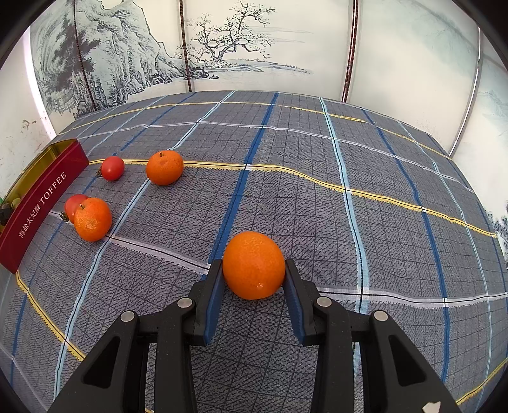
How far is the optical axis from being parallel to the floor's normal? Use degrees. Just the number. 42
